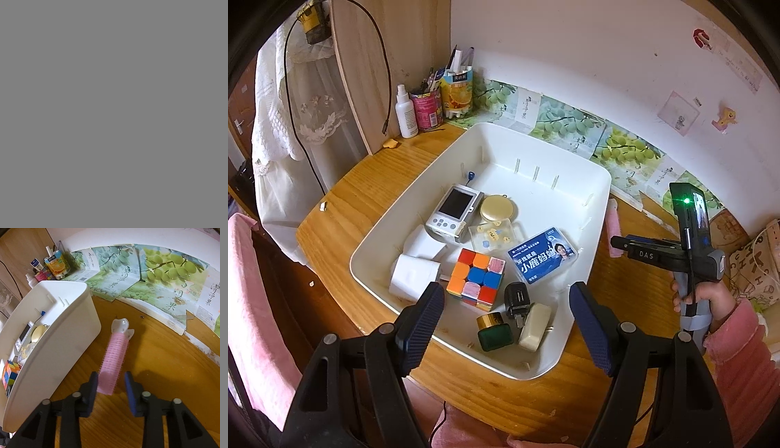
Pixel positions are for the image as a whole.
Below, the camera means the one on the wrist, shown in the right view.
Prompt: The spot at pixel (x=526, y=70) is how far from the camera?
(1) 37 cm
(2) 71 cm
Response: (1)

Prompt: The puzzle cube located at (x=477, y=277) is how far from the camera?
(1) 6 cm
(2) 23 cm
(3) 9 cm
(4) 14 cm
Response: (2)

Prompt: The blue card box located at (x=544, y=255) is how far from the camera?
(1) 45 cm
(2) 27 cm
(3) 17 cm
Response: (2)

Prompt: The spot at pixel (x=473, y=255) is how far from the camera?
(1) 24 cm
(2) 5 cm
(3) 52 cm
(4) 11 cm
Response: (1)

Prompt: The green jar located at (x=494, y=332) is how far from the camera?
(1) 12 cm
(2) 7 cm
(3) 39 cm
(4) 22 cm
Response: (4)

